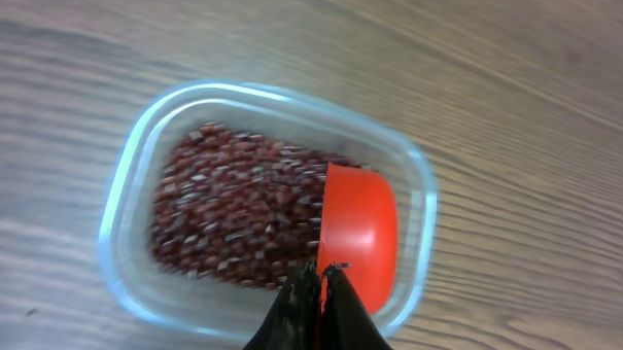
<question>For alignment with the bowl at pixel (204, 307), is a rightward move of the end effector required? Return a boolean.</question>
<answer>false</answer>
<question>How far up or down in the gripper frame must the TCP shift to be aligned with the bowl at pixel (204, 307) in inches? Roughly is fine. Use signs: + is down.</question>
<answer>+2</answer>
<question>how far do I still have to push forward to be even with the bowl at pixel (204, 307)
(in inches) Roughly is fine.</question>
<answer>2</answer>
